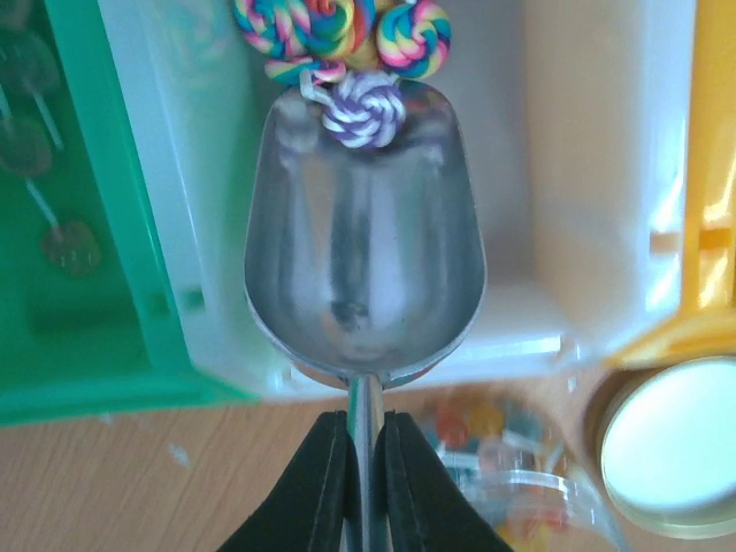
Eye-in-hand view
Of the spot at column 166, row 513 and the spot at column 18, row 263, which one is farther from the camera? The spot at column 166, row 513, by depth.
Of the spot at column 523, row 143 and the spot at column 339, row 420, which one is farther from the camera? The spot at column 523, row 143, by depth.
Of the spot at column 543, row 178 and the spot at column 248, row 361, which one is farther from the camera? The spot at column 543, row 178, by depth.
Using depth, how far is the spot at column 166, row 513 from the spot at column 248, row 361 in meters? About 0.14 metres, straight-line.
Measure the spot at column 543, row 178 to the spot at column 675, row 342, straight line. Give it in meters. roughly 0.07 metres
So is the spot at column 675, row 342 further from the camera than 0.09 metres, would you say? Yes
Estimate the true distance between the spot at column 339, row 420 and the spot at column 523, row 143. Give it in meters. My estimate is 0.12 metres.
